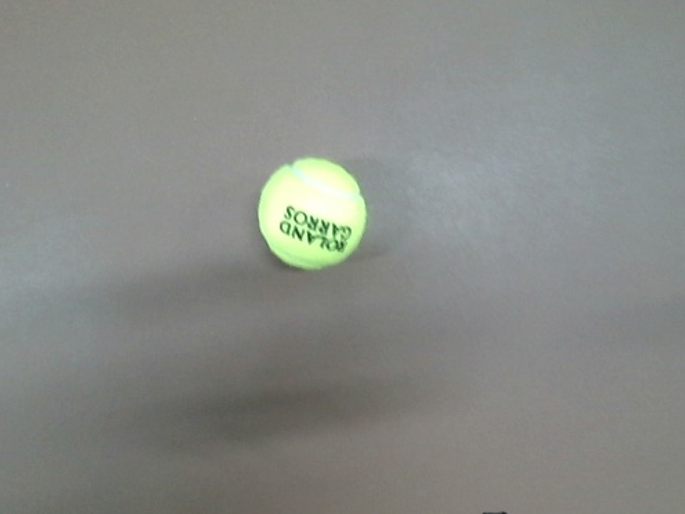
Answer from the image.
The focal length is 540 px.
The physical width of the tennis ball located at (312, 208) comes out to 0.07 meters.
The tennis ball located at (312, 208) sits 0.32 meters from the camera.
